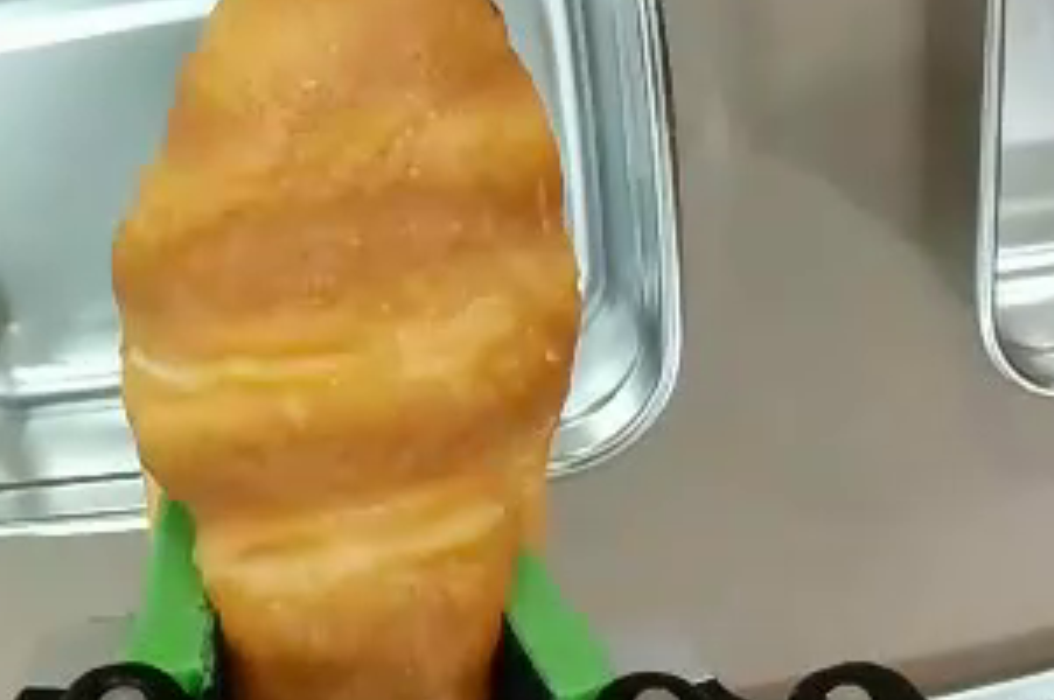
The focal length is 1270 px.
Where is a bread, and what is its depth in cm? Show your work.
Pixel: (341, 267)
Opposite edges: (134, 423), (555, 423)
Size in pixels = 555 - 134 = 421 px
Actual size ≈ 4.1 cm
Distance from the camera = focal length * actual size / size in pixels = 1270 * 4.1 / 421 = 12.4 cm
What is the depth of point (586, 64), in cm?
27.2
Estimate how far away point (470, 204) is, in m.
0.12
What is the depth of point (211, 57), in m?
0.12
